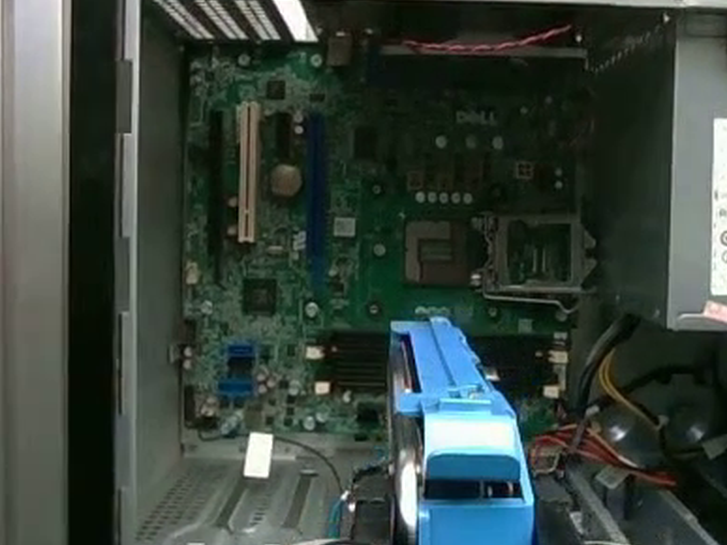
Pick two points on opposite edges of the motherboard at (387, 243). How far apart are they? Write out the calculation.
Real size ≈ 24.8 cm
Endpoints: (185, 243), (590, 243)
Apparent size = 590 − 185 = 405 px
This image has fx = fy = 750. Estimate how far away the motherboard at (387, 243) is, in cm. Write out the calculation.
Depth = focal length × real size / apparent size = 750 × 24.8 / 405 = 45.9 cm
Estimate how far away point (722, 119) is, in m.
0.32
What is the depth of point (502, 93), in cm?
46.1
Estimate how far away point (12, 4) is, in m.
0.48
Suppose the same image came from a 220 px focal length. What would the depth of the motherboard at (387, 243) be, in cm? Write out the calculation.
Depth = focal length × real size / apparent size = 220 × 24.8 / 405 = 13.5 cm
